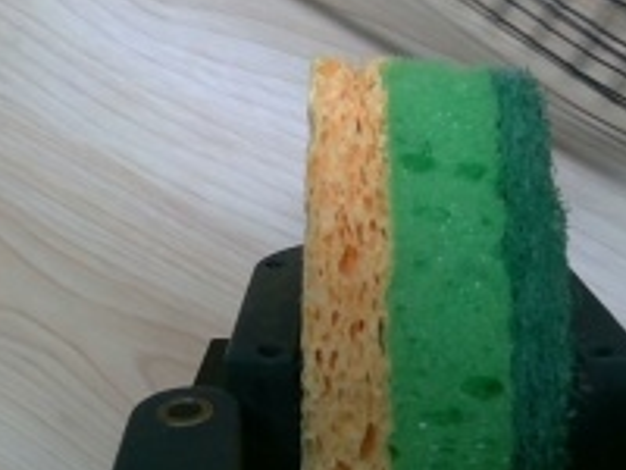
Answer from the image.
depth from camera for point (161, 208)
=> Depth: 0.197 m.
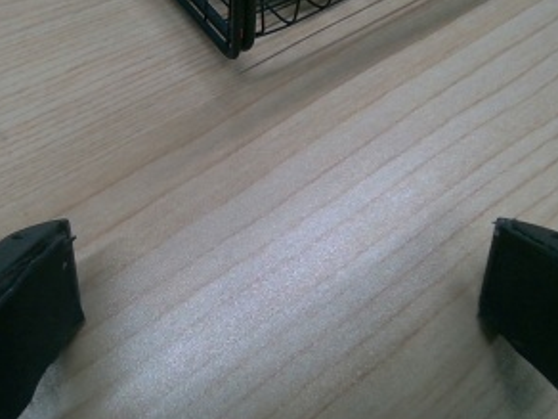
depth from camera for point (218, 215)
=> Depth: 0.107 m.
